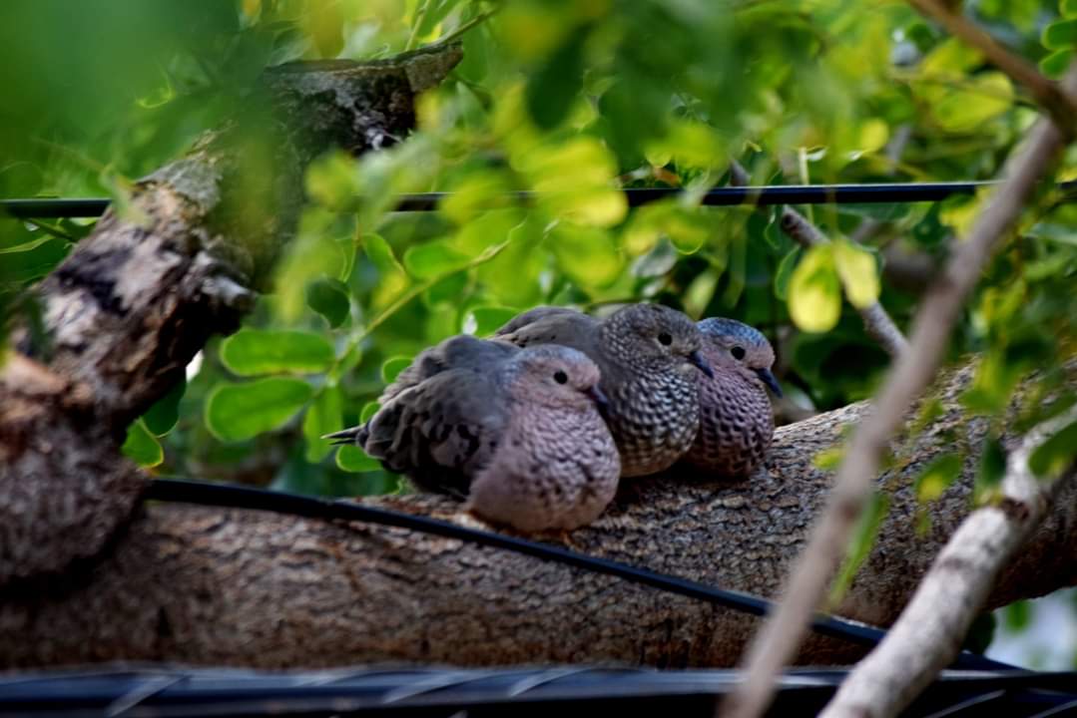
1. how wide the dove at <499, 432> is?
6.5 cm.
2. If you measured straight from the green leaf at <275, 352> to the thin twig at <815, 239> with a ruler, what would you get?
25.9 cm.
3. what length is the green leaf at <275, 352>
4.7 cm.
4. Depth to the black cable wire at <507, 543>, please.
76.6 cm.
